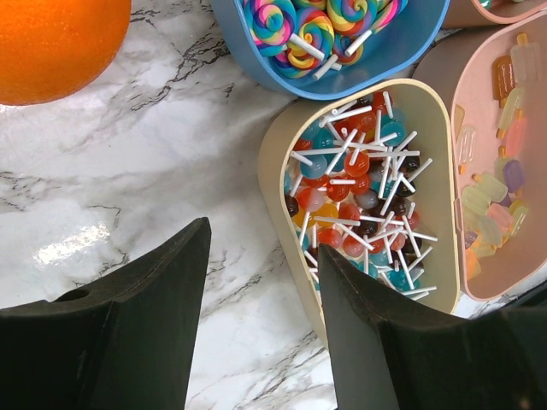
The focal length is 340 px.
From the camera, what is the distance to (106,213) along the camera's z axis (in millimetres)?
171

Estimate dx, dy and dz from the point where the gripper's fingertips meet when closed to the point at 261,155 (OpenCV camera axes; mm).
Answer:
(-1, -47, 26)

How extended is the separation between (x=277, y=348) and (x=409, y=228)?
0.13 meters

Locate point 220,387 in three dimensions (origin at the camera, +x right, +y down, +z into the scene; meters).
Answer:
(-0.041, 0.130, 0.242)

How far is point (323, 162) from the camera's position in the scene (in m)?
0.18

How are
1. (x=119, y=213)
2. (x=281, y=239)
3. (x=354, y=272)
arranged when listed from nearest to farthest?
(x=354, y=272)
(x=119, y=213)
(x=281, y=239)

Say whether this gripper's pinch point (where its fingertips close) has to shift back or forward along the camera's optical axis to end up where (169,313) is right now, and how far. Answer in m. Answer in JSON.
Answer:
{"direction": "back", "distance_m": 0.053}

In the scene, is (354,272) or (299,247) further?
(299,247)

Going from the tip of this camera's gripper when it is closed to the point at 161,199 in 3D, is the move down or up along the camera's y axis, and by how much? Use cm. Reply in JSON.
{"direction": "up", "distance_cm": 2.4}

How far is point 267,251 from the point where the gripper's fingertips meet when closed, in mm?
66

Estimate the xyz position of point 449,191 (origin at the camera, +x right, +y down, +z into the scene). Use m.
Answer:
(0.102, -0.010, 0.196)

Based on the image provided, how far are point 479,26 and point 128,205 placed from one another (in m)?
0.21

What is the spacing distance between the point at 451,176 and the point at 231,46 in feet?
0.45

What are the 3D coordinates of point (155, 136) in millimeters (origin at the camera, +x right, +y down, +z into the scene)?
(-60, -36, 167)

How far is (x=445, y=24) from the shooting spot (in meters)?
0.18

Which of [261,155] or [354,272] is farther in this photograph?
[261,155]

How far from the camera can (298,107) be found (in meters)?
0.17

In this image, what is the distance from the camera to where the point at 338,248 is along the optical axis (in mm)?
224

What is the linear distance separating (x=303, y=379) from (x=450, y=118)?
8.77 inches

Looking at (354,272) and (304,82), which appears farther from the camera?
(304,82)

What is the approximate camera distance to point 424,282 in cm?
24.9

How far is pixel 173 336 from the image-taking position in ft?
0.33

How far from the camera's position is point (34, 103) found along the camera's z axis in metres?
0.11

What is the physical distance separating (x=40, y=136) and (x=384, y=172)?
0.576ft

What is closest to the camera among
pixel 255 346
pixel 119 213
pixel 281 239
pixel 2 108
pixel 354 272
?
pixel 354 272

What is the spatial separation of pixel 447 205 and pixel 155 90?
0.18m

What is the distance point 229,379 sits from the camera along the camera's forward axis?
0.797ft
